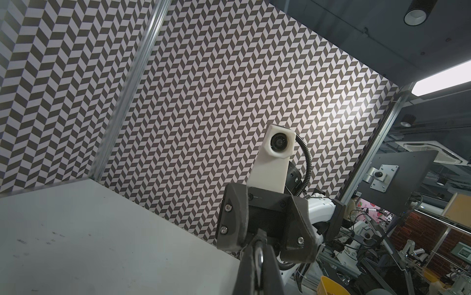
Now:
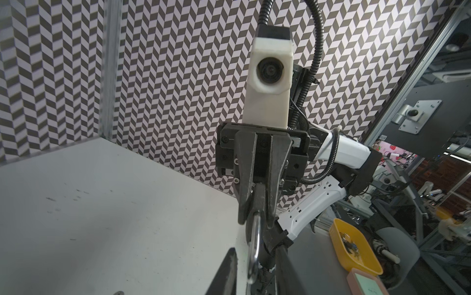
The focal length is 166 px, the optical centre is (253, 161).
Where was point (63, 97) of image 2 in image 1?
[67, 140]
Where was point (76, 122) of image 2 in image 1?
[70, 162]
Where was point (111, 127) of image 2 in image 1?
[103, 169]
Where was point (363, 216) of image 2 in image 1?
[351, 275]
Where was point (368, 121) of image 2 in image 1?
[344, 178]
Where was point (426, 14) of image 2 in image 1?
[375, 103]
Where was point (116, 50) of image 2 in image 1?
[128, 105]
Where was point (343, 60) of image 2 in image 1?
[319, 129]
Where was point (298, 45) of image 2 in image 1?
[283, 115]
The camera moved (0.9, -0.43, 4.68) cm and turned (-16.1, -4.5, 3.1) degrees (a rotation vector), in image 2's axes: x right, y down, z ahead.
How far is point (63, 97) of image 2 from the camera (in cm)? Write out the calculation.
Same point in image 1: (67, 140)
Lens distortion: small
Corrected for the turn = (67, 140) rotated by (16.1, 4.5, -3.1) degrees = (81, 103)
Disparity in x = 81 − 63 = 18 px
Pixels from centre = 81 − 253 = -172 px
Depth = (focal length × move right − pixels from centre × move ahead) ÷ disparity = (166 × 0.9 − (-172) × 4.68) ÷ 18 = (149.4 − (-804.96)) ÷ 18 = 954.36 ÷ 18 = 53.0 cm
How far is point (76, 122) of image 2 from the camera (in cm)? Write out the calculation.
Same point in image 1: (70, 162)
Lens distortion: small
Corrected for the turn = (70, 162) rotated by (16.1, 4.5, -3.1) degrees = (91, 125)
Disparity in x = 91 − 76 = 15 px
Pixels from centre = 91 − 253 = -162 px
Depth = (focal length × move right − pixels from centre × move ahead) ÷ disparity = (166 × 0.9 − (-162) × 4.68) ÷ 15 = (149.4 − (-758.16)) ÷ 15 = 907.56 ÷ 15 = 60.5 cm
